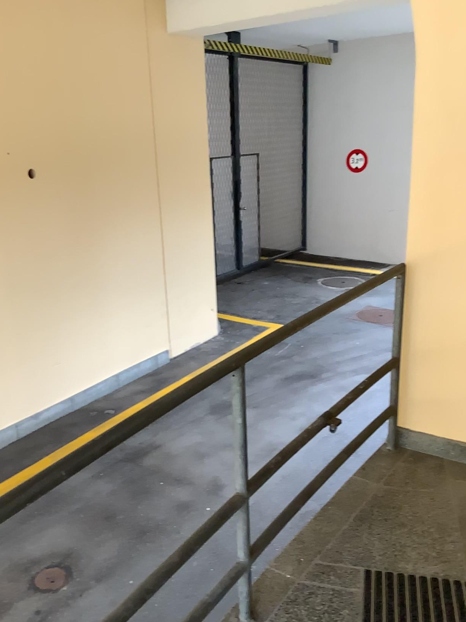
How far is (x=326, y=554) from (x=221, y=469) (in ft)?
7.77

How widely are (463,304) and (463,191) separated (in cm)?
51

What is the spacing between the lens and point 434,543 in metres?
2.32

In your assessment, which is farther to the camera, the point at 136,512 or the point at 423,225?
the point at 136,512

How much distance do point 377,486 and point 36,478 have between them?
6.39 feet

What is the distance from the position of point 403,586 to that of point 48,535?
2532 millimetres

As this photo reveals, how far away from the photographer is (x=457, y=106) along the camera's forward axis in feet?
8.33

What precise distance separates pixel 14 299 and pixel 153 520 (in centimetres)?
220

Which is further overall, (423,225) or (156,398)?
(423,225)

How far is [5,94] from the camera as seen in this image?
15.2ft

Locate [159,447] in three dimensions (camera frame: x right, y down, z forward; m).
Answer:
(-0.61, 1.11, 4.92)

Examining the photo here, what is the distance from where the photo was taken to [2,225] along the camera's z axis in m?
4.76

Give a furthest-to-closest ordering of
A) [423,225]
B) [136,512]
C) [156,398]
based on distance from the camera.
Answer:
1. [136,512]
2. [423,225]
3. [156,398]

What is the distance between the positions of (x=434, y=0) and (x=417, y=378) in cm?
164

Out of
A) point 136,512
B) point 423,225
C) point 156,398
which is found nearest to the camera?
point 156,398

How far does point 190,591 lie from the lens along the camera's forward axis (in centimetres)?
303

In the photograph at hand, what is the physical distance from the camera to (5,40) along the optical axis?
456 centimetres

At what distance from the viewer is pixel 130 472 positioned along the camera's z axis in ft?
14.7

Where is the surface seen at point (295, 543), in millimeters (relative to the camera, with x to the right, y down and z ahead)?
(244, 907, 2346)

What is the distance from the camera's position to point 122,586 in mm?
3365

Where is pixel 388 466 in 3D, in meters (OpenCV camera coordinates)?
(0.75, 0.75, 2.90)

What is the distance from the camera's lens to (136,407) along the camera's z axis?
138 cm
